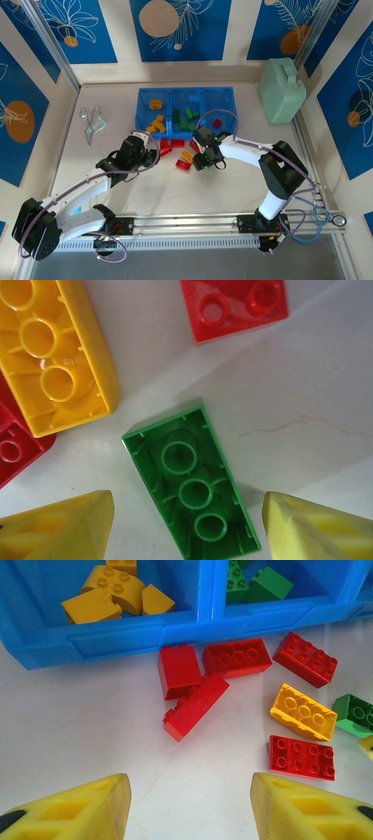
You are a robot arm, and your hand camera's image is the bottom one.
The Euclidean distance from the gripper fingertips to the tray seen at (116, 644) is 0.133 m.
